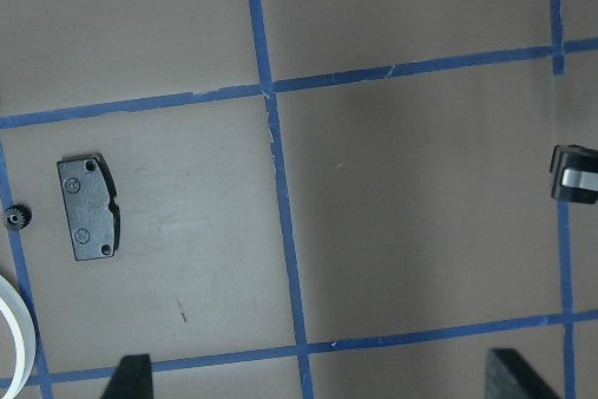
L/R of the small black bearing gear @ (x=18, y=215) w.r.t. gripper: Left.
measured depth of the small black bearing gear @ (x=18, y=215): 468 mm.
